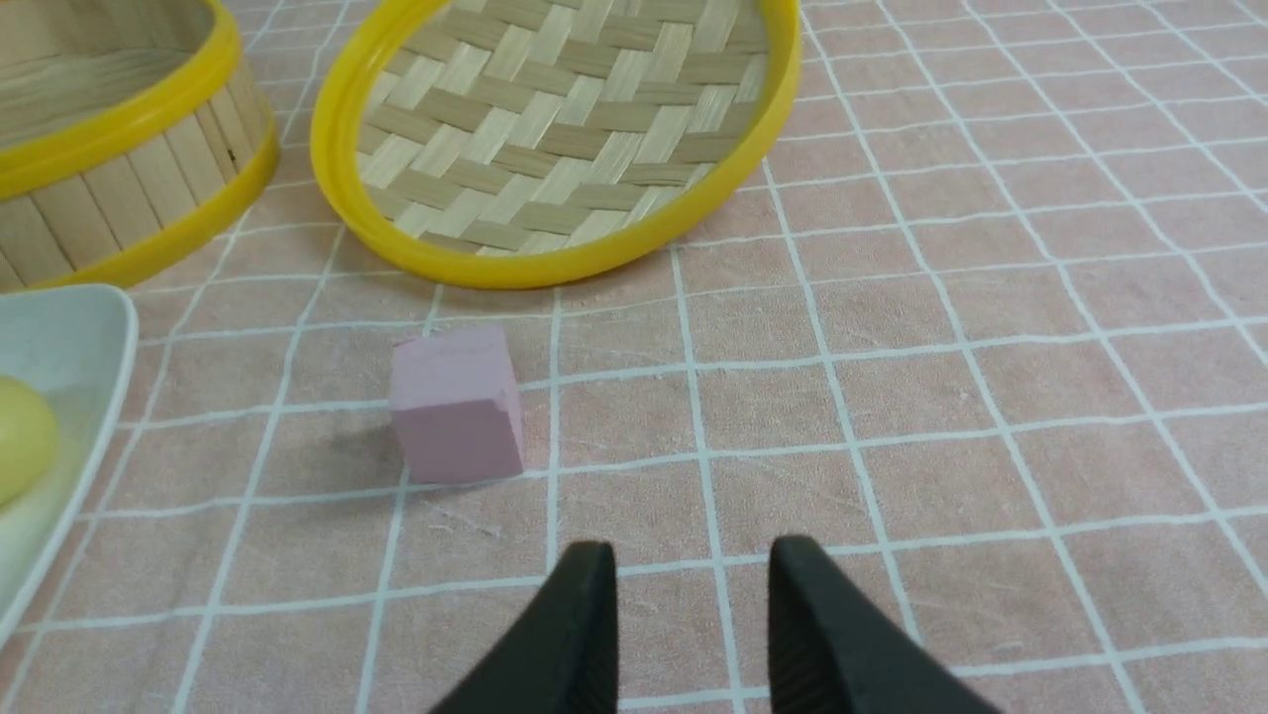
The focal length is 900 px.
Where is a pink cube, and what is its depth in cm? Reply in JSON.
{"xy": [456, 406], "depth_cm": 26.4}
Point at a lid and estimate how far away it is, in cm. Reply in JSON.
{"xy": [561, 130], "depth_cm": 41.4}
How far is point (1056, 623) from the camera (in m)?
0.238
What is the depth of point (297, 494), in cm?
28.9
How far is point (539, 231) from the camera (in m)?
0.374
